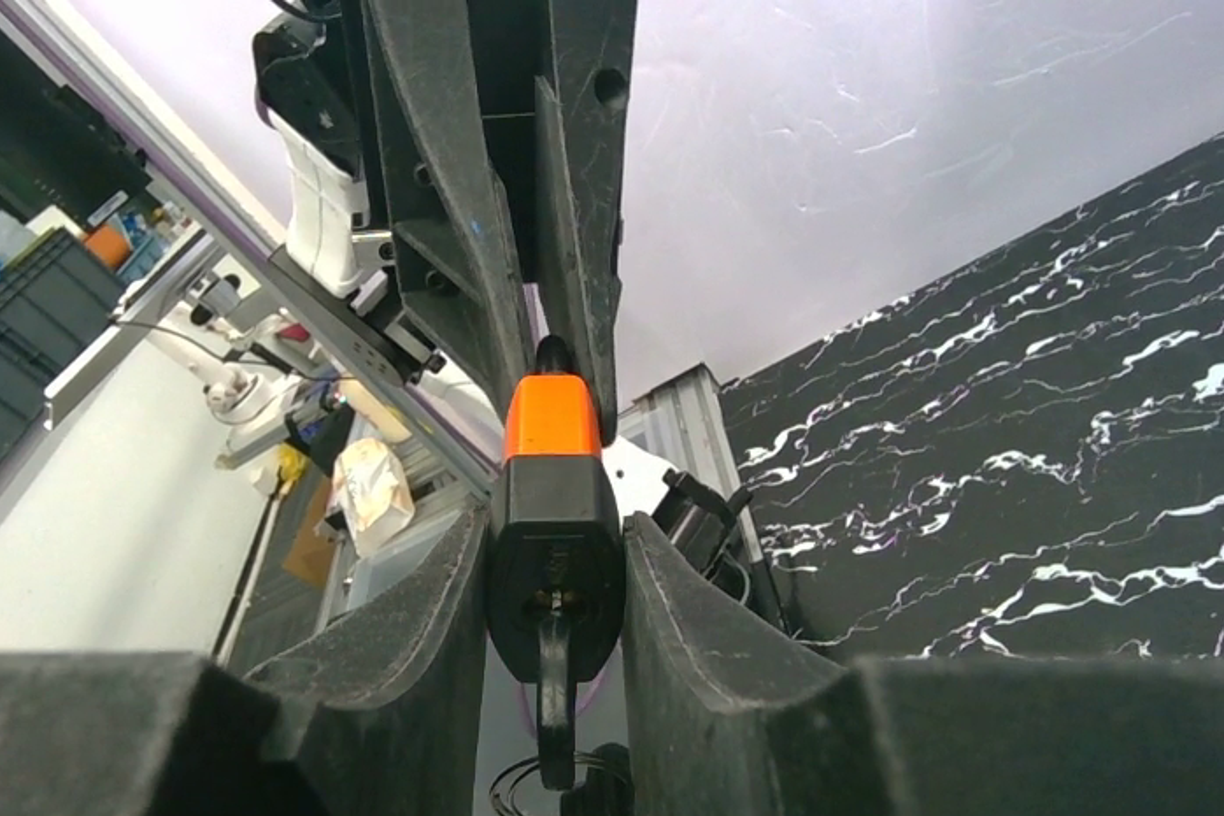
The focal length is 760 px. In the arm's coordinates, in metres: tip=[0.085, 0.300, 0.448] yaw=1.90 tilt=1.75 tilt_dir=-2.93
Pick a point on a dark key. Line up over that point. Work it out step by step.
Dark key: pixel (555, 674)
Spot straight below the gripper: below the image
Offset right in the image ~ 0.007 m
Offset up in the image ~ -0.037 m, after correcting for the viewing angle (in raw pixels, the point is above the landing spot)
Image right, in the arm's axes = (cos(yaw), sin(yaw)) = (cos(1.90), sin(1.90)) = (-0.323, 0.946)
Image up, in the arm's axes = (-sin(yaw), cos(yaw)) = (-0.946, -0.323)
Move = offset right * image right + offset up * image up = 0.007 * (-0.323, 0.946) + (-0.037) * (-0.946, -0.323) = (0.033, 0.019) m
Target = tip + move = (0.085, 0.300) + (0.033, 0.019) = (0.118, 0.319) m
Length of the move = sqrt(0.033**2 + 0.019**2) = 0.038 m
Lined up to begin with (within 0.02 m)? 0.038 >= 0.02, so no
